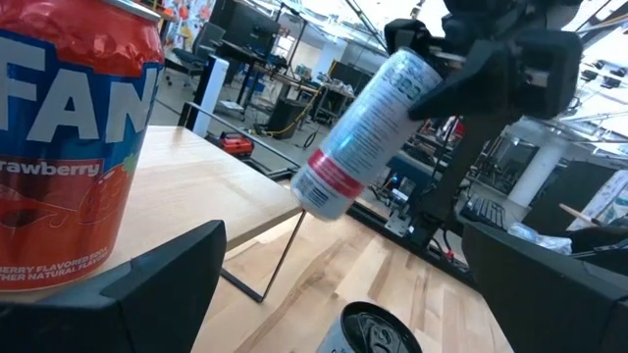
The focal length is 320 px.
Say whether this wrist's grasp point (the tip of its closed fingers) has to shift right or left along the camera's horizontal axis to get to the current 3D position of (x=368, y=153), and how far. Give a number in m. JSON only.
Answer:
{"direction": "right", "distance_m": 0.032}

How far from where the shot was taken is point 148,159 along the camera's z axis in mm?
286

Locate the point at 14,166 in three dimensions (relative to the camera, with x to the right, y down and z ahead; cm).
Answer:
(-10.4, -0.5, 10.8)

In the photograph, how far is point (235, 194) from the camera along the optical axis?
0.30 metres

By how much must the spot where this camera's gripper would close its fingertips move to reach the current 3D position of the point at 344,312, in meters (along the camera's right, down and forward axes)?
(0.007, 0.064, 0.088)

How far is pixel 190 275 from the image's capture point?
8.3cm

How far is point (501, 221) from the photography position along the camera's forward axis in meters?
1.06

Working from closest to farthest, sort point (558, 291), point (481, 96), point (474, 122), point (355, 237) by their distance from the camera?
point (558, 291), point (481, 96), point (474, 122), point (355, 237)

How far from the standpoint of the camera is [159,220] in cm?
21.6

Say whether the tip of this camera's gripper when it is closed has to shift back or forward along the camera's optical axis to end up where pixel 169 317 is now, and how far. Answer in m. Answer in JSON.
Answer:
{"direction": "back", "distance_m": 0.036}

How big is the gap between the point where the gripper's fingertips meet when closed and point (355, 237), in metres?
0.61

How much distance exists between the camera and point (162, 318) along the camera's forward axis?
7.1 cm

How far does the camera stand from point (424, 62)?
247mm

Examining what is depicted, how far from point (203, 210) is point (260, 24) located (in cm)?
395.9

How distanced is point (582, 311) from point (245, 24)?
411.5cm

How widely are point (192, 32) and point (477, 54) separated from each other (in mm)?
4523

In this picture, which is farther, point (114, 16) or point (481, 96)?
point (481, 96)

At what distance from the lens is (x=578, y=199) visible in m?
3.81

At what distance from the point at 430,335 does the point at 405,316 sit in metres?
0.04

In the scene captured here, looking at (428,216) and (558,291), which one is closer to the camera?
(558,291)

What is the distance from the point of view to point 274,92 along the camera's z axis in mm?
4561

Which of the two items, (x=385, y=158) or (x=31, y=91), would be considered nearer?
(x=31, y=91)

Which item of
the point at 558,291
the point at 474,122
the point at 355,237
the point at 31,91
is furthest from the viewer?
the point at 355,237

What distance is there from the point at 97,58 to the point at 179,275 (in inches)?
3.18

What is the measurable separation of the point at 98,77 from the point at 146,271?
0.08 metres

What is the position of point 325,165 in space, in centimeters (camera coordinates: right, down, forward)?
(0.7, -1.2, 26.9)

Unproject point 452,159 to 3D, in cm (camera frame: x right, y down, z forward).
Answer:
(27.7, -4.1, 64.4)
